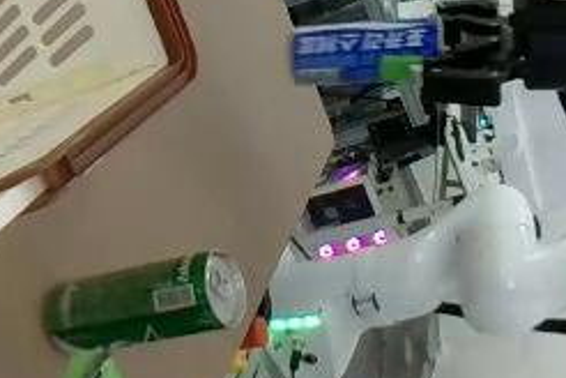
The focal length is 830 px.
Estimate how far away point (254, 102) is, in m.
1.010
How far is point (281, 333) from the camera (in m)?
1.125
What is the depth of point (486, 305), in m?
1.024
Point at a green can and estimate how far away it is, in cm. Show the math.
Pixel: (189, 296)
Edges: (136, 269), (152, 338)
Apparent size = √((152 - 136)² + (338 - 269)²) = 71 px
Actual size ≈ 4.7 cm
Depth = focal length × actual size / apparent size = 830 × 4.7 / 71 = 54.9 cm
